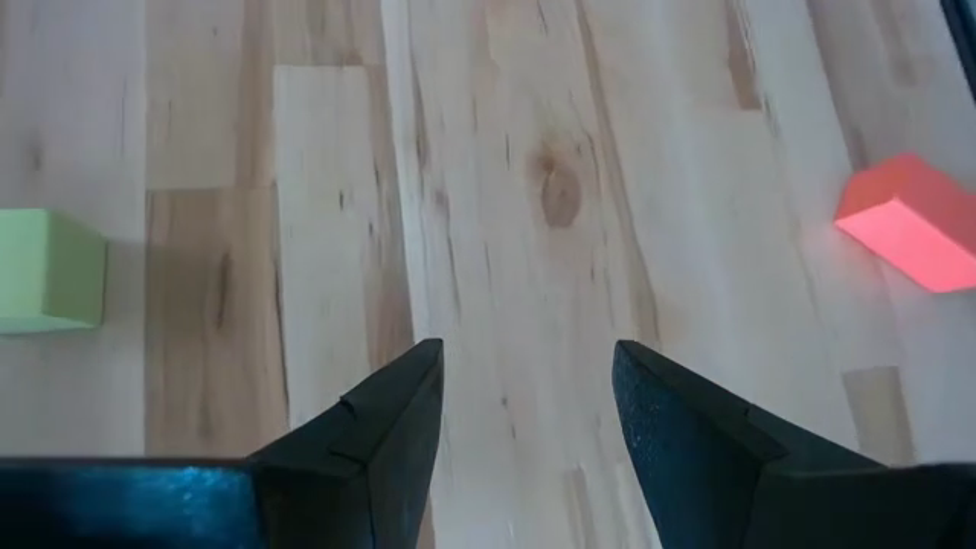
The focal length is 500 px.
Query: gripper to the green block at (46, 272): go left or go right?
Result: left
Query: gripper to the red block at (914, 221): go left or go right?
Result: right
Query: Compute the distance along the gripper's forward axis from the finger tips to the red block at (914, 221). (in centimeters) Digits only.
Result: 10
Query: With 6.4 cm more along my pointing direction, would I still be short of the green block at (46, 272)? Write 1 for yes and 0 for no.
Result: 0
